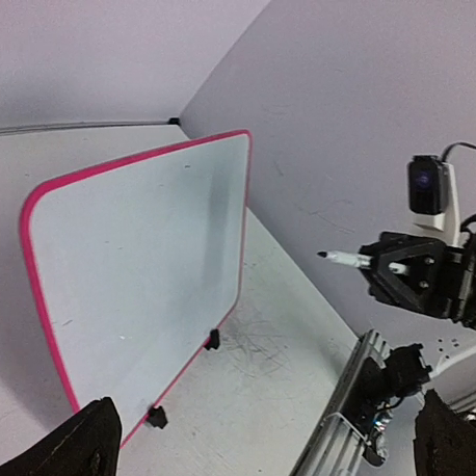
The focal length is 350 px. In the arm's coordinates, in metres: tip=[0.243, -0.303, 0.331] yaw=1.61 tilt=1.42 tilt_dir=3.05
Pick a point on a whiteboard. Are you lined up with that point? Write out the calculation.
Whiteboard: at (133, 239)
Where the gripper would land if it went straight down: below the image
Error right in the image ≈ -0.045 m
Error up in the image ≈ 0.178 m
Image right, in the arm's axes = (cos(yaw), sin(yaw)) = (cos(1.61), sin(1.61)) = (-0.039, 0.999)
Image up, in the arm's axes = (-sin(yaw), cos(yaw)) = (-0.999, -0.039)
Move = error right × image right + error up × image up = -0.045 × (-0.039, 0.999) + 0.178 × (-0.999, -0.039) = (-0.176, -0.052) m
Goal = tip + move = (0.243, -0.303) + (-0.176, -0.052) = (0.067, -0.355) m
Length of the move = √((-0.176)² + (-0.052)²) = 0.184 m
Lined up (within 0.02 m)? 0.184 ≥ 0.02, so no
